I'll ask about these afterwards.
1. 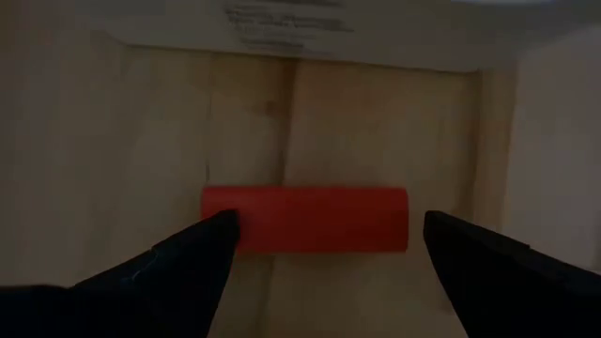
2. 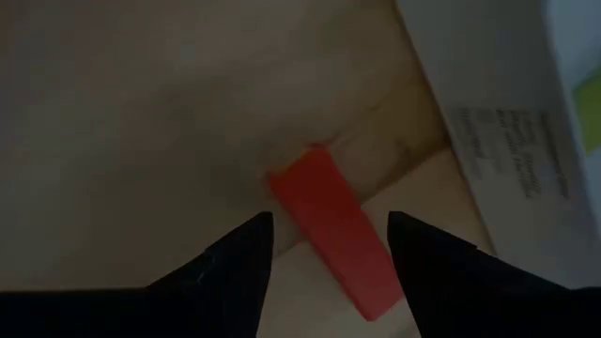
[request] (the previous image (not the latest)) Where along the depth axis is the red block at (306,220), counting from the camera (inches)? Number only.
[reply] 4.2
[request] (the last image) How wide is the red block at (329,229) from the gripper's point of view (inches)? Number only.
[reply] 1.0
